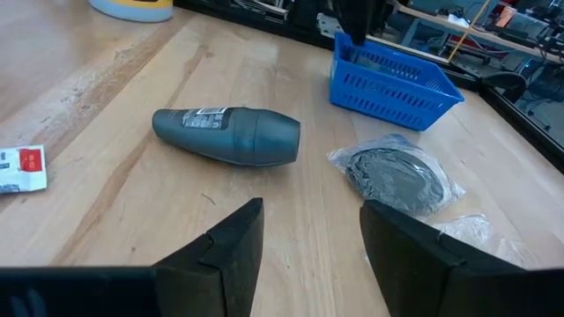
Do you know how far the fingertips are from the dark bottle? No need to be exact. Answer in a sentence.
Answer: The Euclidean distance from the gripper fingertips to the dark bottle is 11 cm.
